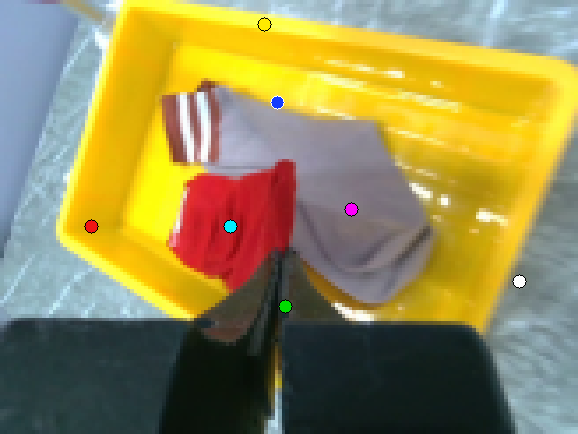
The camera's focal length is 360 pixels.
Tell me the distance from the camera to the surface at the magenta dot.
269 mm.
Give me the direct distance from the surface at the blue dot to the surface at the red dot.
231 mm.
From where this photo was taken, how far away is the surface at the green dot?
87 mm.
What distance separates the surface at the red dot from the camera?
367 mm.
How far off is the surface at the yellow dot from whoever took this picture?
267 mm.
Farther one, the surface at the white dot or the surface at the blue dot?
The surface at the blue dot.
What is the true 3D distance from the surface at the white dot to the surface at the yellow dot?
261 mm.
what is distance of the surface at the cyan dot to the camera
294 mm.
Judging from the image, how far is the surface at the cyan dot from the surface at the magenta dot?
100 mm.
